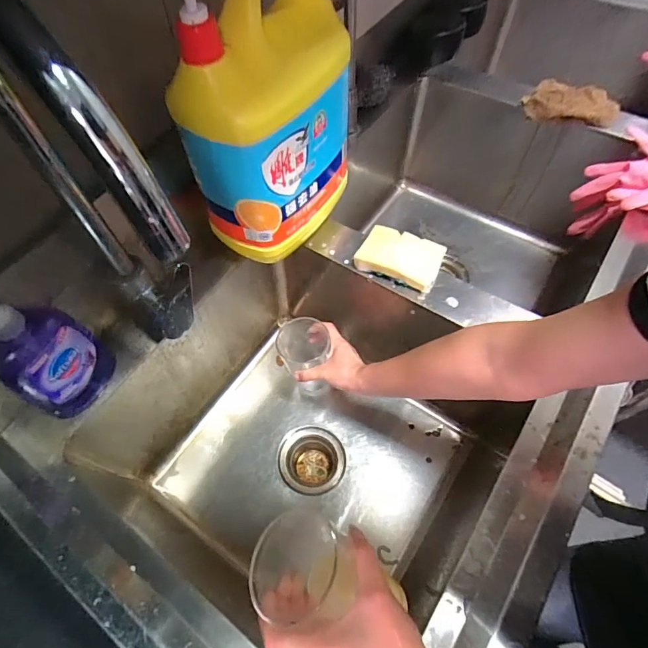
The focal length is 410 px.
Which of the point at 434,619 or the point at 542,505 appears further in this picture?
the point at 542,505

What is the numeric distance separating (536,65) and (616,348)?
1.125 metres

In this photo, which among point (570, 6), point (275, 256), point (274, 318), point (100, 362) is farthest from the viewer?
point (570, 6)

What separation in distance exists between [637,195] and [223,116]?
580 millimetres

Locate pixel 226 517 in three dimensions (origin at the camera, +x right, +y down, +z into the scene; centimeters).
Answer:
(-15.9, 31.0, 62.7)

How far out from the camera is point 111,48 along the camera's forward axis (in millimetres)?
417

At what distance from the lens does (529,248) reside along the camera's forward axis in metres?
0.909

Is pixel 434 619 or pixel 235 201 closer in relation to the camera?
pixel 434 619

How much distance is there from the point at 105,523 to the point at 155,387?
0.643 feet

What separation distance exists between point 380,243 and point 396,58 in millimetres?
479

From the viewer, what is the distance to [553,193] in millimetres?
890

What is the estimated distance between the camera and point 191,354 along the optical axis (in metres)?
0.602

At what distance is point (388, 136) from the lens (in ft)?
2.871

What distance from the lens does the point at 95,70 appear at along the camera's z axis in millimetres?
433

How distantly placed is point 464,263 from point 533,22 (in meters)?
0.636

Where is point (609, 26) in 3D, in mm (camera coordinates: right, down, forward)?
(697, -731, 1086)

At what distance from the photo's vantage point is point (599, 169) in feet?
2.248

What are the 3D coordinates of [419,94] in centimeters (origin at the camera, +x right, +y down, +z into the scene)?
(18.2, -44.9, 83.2)

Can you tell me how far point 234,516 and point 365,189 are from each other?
2.443 feet

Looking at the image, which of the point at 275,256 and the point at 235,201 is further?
the point at 275,256

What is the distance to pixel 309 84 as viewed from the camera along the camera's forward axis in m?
0.431

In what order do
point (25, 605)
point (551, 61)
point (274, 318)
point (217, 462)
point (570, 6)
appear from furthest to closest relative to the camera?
point (551, 61) > point (570, 6) > point (274, 318) > point (217, 462) > point (25, 605)

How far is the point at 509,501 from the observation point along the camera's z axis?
0.415 m
